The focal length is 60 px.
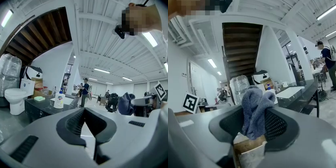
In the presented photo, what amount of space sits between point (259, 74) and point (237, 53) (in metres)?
1.07

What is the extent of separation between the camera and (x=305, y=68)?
1.55 metres

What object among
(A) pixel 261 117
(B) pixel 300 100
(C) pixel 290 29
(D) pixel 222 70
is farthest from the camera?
(D) pixel 222 70

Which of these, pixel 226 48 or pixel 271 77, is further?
pixel 271 77

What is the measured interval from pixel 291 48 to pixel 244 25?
270.04 inches

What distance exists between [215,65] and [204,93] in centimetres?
162.3

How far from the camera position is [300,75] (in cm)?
198.7

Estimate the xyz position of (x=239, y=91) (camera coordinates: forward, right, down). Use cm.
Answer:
(177.4, -35.2, 21.4)

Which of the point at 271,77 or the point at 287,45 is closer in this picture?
the point at 271,77

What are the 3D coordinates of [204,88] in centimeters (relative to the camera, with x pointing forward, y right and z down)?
(248.0, -218.6, 24.9)

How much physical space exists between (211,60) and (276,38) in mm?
2831

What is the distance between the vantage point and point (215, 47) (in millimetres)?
1918

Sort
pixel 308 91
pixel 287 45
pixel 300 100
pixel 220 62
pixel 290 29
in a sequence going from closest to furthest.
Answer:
pixel 300 100
pixel 308 91
pixel 290 29
pixel 220 62
pixel 287 45

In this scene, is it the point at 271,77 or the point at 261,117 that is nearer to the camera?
the point at 261,117

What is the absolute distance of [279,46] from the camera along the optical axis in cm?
138.5

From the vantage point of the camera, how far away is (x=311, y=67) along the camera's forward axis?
1.78m

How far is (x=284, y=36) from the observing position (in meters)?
5.13

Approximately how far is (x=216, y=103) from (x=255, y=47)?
3880 mm

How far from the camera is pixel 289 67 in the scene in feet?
5.62

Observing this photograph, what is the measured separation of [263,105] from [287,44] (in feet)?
28.16

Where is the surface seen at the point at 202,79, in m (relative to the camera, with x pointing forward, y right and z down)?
(2.380, -2.271, -0.112)

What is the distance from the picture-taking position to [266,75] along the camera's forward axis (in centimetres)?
196.1

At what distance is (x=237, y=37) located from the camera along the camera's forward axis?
148.4cm
